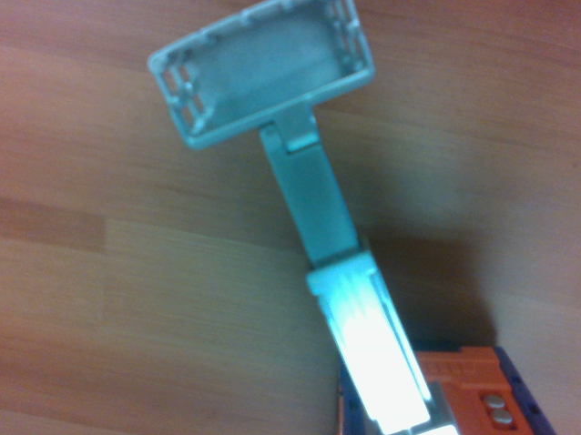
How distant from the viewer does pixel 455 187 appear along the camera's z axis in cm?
15.4

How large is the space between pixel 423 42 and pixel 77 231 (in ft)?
0.355

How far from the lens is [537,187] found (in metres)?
0.152

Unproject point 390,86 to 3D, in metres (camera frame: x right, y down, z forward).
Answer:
(0.025, -0.033, 0.141)

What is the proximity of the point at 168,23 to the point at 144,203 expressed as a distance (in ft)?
0.162

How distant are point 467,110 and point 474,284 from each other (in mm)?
53

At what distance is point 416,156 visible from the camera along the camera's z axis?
0.150m

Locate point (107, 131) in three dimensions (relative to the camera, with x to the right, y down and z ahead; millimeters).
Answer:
(-48, -23, 146)

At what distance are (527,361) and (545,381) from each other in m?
0.011

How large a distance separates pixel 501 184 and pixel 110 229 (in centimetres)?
11.1

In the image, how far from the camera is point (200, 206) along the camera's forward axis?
6.26 inches

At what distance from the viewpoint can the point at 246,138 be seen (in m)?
0.146

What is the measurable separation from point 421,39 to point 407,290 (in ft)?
0.240

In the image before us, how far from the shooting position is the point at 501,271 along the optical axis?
166 millimetres

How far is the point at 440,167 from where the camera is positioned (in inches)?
5.96

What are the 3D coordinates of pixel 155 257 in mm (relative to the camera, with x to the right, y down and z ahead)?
(-40, 12, 164)

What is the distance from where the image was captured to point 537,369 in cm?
17.8

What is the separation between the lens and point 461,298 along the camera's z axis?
0.167m
